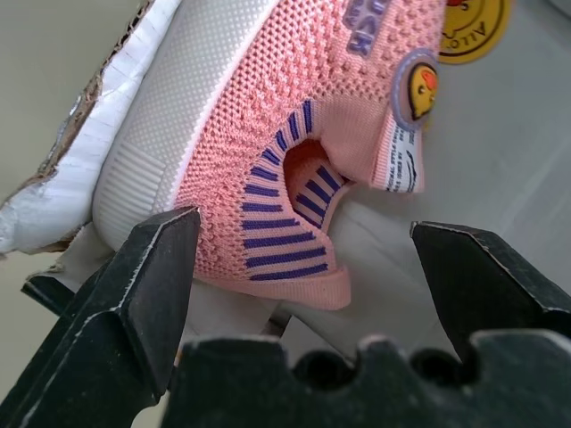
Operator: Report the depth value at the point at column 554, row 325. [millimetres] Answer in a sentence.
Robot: The point at column 554, row 325 is at a depth of 59 mm.
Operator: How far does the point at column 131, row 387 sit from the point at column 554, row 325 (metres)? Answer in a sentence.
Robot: The vector from the point at column 554, row 325 to the point at column 131, row 387 has a length of 0.075 m.
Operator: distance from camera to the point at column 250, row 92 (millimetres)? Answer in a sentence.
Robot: Relative to the camera, the point at column 250, row 92 sits at a depth of 93 mm.
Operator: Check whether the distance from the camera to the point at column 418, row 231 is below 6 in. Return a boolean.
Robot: true
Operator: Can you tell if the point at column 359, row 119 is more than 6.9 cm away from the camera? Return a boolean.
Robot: true
